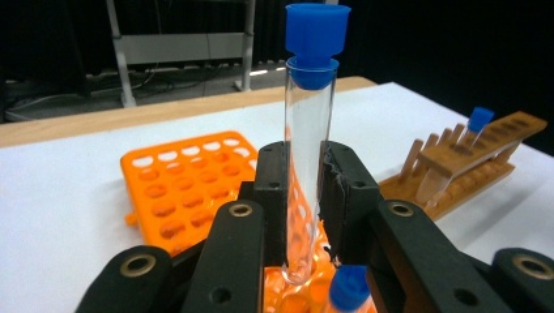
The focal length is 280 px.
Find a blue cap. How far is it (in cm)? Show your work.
Location: (481, 115)
Edges: (474, 131), (485, 109)
Size in pixels = √((485 − 474)² + (131 − 109)²) = 25 px
True size ≈ 2.2 cm
Distance = focal length × true size ÷ size in pixels = 280 × 2.2 ÷ 25 = 24.6 cm
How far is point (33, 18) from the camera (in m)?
1.298
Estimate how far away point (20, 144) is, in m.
0.357
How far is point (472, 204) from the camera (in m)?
0.347
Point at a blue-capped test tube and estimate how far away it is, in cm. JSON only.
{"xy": [316, 20], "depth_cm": 5.9}
